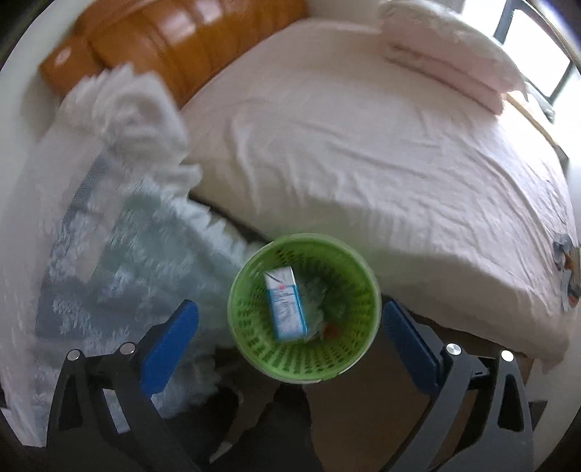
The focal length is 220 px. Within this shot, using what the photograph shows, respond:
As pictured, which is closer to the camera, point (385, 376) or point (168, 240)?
point (168, 240)

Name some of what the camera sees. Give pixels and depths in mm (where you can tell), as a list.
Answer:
- green mesh waste basket [251,348]
- pink sheet [363,145]: 510 mm

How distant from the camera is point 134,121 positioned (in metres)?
0.17

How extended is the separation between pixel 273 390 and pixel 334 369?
604mm

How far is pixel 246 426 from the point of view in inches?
28.32

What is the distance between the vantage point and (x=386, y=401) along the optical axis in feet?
2.31

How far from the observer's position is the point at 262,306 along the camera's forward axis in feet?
1.74

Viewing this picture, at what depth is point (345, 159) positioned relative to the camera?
0.49 metres

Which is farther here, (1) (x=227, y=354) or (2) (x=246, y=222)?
(1) (x=227, y=354)

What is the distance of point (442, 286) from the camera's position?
0.43 metres

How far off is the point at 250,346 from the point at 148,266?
23.1 centimetres

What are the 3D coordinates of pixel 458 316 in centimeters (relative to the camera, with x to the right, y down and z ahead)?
(48.8, 22.5, 48.5)

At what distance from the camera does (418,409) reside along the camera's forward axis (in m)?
0.67

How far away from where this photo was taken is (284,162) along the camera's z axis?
0.50 meters

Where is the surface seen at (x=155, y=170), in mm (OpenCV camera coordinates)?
(-171, -87, 239)

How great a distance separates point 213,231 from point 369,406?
92.0 cm

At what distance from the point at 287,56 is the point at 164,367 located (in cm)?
99.9

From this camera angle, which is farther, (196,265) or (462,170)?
(462,170)
